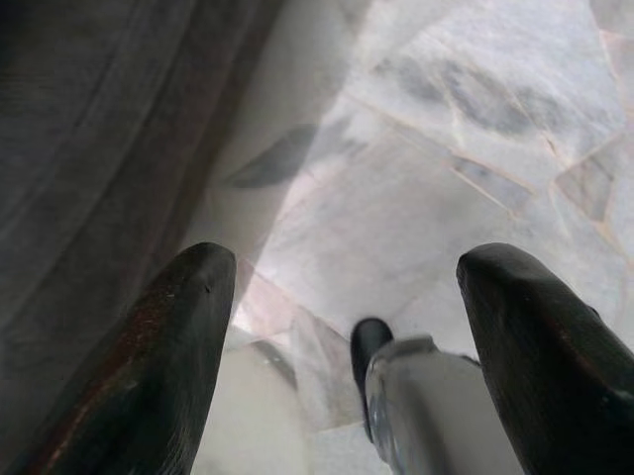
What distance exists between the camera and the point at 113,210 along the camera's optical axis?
0.312 m

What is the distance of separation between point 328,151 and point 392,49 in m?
0.201

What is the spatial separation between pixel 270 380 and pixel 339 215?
0.284 metres

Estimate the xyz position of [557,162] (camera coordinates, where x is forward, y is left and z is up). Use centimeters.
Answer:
(63.8, -37.4, 11.9)

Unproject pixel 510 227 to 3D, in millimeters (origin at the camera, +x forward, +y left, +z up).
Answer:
(633, -297, 17)

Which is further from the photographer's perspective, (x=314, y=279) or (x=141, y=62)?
(x=314, y=279)

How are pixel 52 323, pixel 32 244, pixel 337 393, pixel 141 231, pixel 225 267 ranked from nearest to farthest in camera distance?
pixel 225 267
pixel 32 244
pixel 52 323
pixel 141 231
pixel 337 393

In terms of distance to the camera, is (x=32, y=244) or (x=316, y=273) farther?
(x=316, y=273)

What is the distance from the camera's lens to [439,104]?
65.1 cm

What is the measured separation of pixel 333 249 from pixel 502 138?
32.5 centimetres

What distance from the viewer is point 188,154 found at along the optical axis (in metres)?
0.387

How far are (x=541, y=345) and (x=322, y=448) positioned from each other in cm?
63.8

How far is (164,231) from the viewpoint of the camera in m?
0.412

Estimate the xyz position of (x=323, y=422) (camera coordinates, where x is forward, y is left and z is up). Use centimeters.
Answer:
(62.5, -0.2, -28.8)

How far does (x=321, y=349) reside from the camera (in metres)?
0.634

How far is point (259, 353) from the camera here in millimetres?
638

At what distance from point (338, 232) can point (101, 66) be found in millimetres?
434

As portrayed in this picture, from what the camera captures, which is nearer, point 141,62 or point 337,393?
point 141,62

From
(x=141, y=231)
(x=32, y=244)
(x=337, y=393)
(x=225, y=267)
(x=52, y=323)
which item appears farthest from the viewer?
(x=337, y=393)

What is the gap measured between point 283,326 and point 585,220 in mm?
505

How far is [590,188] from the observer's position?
0.634 meters

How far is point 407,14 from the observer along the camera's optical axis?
0.665 m

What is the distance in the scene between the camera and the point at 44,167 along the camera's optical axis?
25.5 cm
